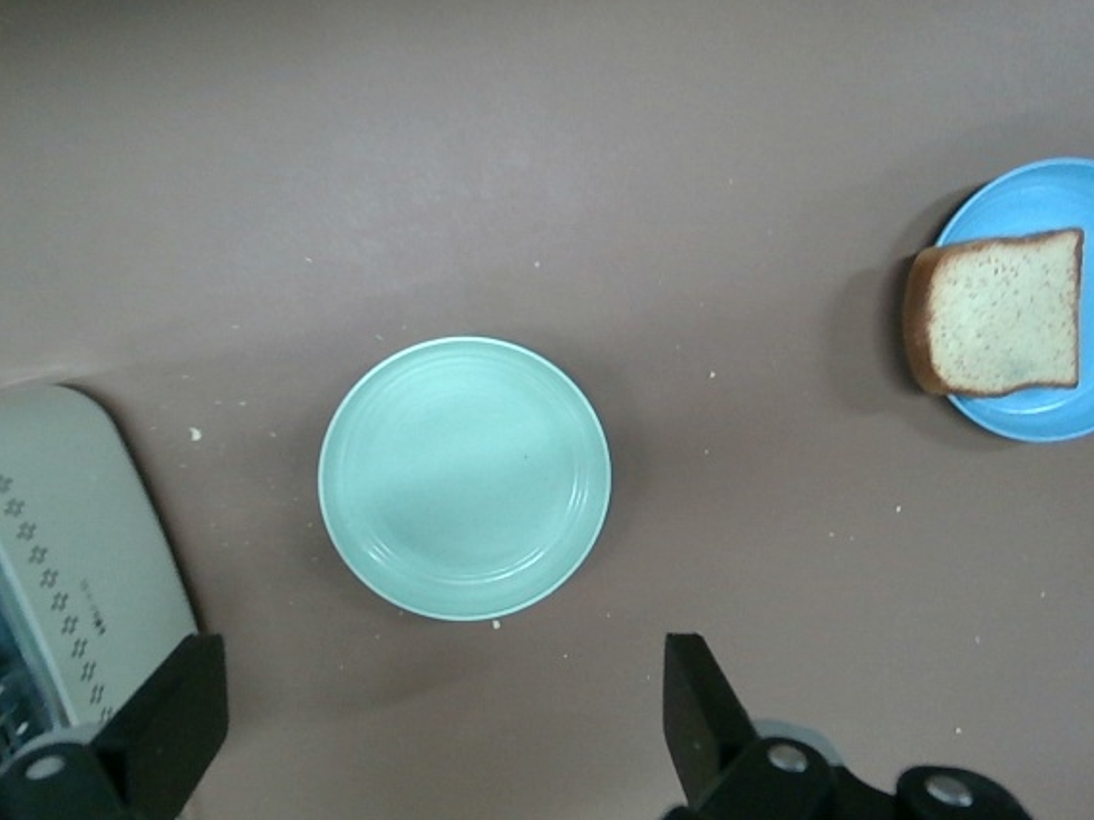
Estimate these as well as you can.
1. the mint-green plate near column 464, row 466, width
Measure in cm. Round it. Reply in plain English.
The real width of the mint-green plate near column 464, row 466 is roughly 20 cm.
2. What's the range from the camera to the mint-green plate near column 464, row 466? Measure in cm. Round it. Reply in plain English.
The camera sees the mint-green plate near column 464, row 466 at a depth of 52 cm.
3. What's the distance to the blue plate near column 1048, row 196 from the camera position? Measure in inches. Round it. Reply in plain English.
The depth of the blue plate near column 1048, row 196 is 20 in.
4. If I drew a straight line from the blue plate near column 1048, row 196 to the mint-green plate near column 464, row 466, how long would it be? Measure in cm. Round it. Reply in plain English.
The estimated distance from the mint-green plate near column 464, row 466 to the blue plate near column 1048, row 196 is 45 cm.
